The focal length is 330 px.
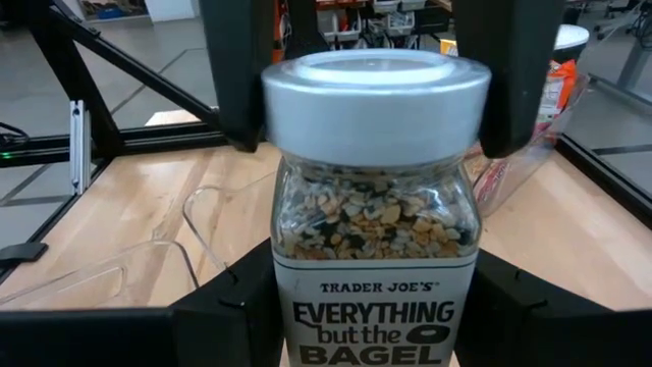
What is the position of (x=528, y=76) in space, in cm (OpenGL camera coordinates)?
(3.6, 2.0, -5.9)

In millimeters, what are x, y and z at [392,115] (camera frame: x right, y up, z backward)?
(10, 11, -50)

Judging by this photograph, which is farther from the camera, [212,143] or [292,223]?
[212,143]

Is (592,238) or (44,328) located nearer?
(44,328)

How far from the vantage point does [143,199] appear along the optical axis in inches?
18.74

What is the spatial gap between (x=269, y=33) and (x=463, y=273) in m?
0.061

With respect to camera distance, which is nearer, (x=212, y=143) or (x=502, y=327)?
(x=502, y=327)

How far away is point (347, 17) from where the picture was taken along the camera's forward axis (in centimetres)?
230.9

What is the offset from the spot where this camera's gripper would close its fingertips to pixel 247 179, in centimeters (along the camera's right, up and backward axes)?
(-13.2, 2.6, -38.4)

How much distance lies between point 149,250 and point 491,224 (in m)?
0.405

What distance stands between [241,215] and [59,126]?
2.966m

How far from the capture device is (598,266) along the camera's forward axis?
0.319 meters

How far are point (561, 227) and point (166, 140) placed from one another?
0.605 m

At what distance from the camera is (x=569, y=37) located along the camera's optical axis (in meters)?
1.810

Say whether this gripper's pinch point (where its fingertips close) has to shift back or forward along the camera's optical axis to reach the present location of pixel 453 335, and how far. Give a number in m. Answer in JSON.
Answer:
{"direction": "back", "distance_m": 0.035}

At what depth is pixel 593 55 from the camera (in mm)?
3048

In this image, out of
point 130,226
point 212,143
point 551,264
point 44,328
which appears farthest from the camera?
point 212,143

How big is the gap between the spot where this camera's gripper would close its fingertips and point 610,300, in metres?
0.313

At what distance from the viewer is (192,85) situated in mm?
3045

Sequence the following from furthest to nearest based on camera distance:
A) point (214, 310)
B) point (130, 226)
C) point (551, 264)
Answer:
point (130, 226)
point (551, 264)
point (214, 310)

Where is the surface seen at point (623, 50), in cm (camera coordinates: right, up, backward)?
(279.7, 127.4, -308.4)

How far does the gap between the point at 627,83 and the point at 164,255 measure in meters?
3.309

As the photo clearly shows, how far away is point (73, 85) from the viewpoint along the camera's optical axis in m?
0.510

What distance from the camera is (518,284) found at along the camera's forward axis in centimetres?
6.7

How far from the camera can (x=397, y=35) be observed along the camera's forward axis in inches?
83.31

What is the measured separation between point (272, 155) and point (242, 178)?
7.2 cm

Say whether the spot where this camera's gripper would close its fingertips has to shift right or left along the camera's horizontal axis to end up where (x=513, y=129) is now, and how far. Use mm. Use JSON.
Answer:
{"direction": "right", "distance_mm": 24}
